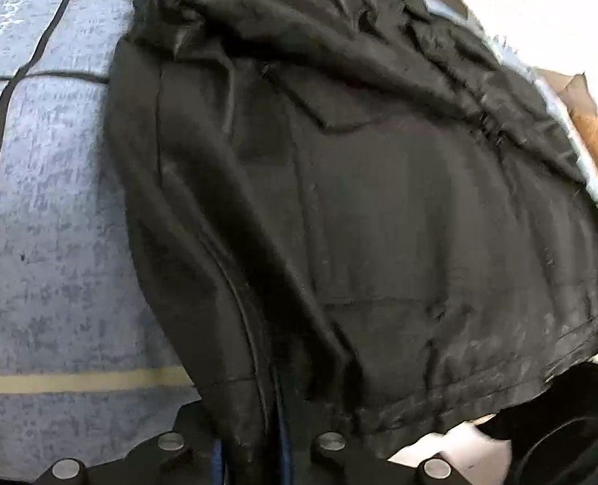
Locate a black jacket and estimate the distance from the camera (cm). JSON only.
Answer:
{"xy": [366, 192], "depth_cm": 17.8}

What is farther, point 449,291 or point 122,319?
point 449,291

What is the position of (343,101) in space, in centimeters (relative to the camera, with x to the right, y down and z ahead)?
(3.0, -8.8, 20.2)

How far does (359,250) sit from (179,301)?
0.288 feet

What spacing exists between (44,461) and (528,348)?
294mm

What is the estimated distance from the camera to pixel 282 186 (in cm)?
15.5

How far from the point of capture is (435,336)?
159 millimetres

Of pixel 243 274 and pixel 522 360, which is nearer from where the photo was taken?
pixel 243 274

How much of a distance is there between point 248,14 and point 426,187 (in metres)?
0.144

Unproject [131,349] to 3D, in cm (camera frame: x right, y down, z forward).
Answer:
(-6.1, 3.9, 11.1)

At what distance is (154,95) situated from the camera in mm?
132

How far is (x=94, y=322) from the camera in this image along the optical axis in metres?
0.108

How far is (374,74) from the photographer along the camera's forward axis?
0.698 ft

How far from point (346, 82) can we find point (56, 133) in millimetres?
177

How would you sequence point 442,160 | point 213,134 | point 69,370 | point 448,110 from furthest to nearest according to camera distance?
point 448,110, point 442,160, point 213,134, point 69,370

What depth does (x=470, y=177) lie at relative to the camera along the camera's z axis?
24.0 cm

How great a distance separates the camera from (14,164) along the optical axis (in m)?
0.112

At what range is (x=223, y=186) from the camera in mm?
123
